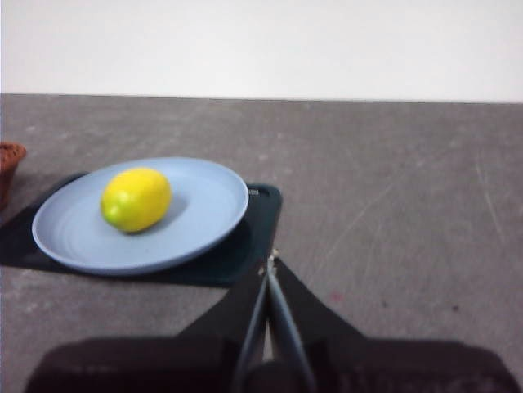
- Which way, right or left, should the lemon be pushed, as seen from the camera, to bring it to the middle of the picture?
- right
- If the image were rotated 180 degrees, which side would the plate at (71, 231) be on, left or right?
- right
- Moving the lemon away from the photo's centre by pushing: which side is the pusher on, left or right?
- right
